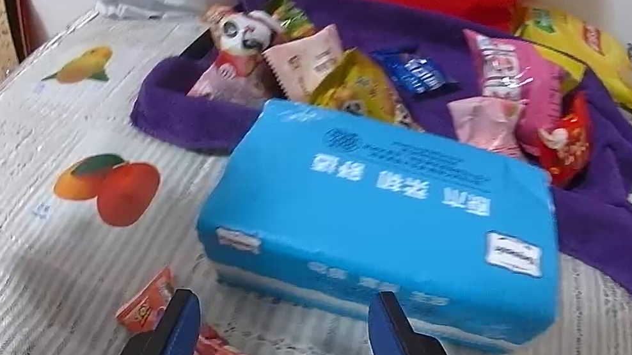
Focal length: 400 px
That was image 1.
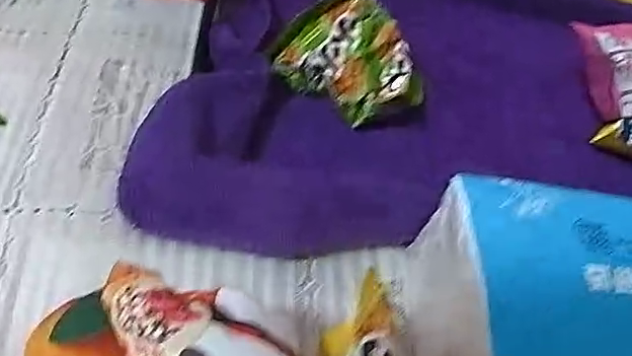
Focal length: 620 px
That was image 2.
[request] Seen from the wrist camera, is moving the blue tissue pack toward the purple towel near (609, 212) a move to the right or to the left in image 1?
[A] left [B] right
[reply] B
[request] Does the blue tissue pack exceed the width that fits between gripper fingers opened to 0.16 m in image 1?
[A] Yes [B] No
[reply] B
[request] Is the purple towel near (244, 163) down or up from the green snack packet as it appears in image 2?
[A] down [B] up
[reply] A
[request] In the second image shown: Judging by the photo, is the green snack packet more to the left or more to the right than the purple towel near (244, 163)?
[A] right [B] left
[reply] A
